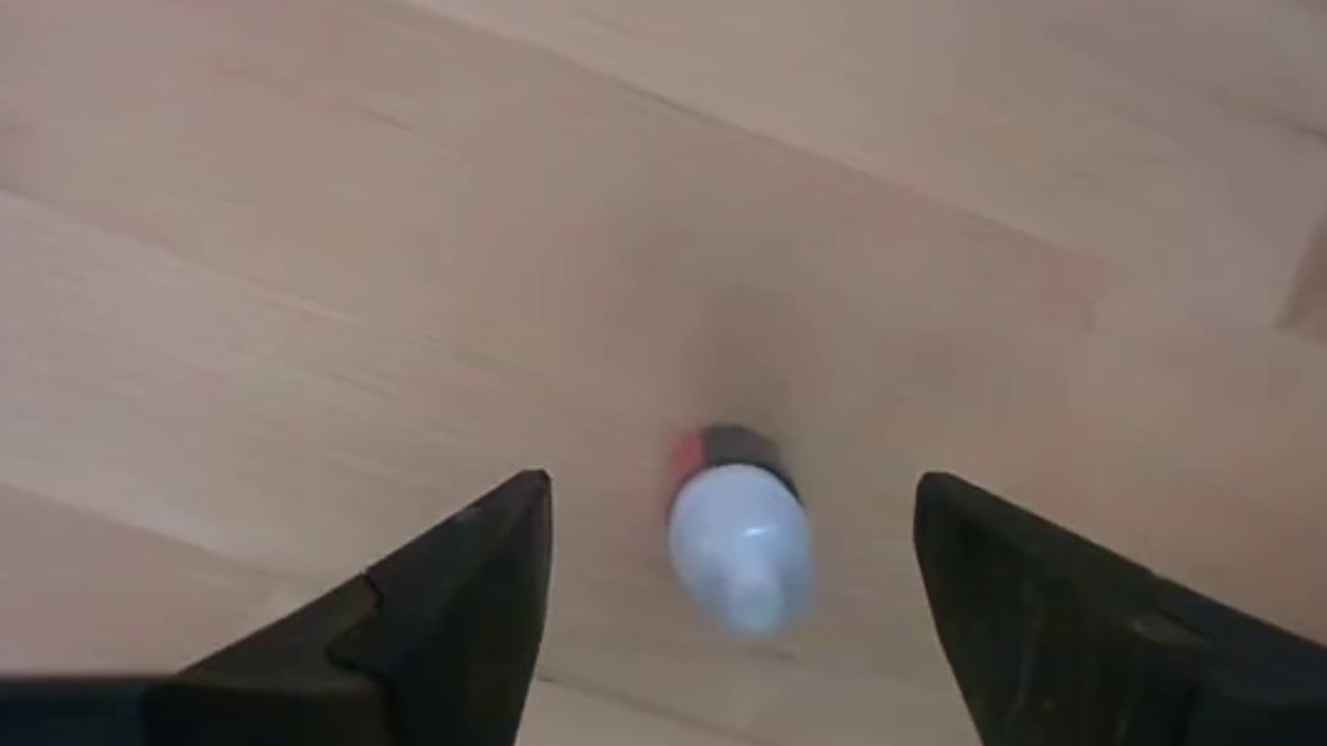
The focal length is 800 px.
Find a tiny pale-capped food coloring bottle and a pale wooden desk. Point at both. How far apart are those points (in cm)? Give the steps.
Tiny pale-capped food coloring bottle: pixel (739, 530), depth ≈ 10.9 cm
Pale wooden desk: pixel (259, 257), depth ≈ 12.4 cm
Gap across the image ≈ 8.3 cm
Depth gap = 12.4 − 10.9 = 1.5 cm
Total distance = √(gap across the image² + depth gap²) = √(8.3² + 1.5²) = 8.4 cm
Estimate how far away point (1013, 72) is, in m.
0.117
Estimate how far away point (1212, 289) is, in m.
0.120
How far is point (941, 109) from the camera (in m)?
0.118
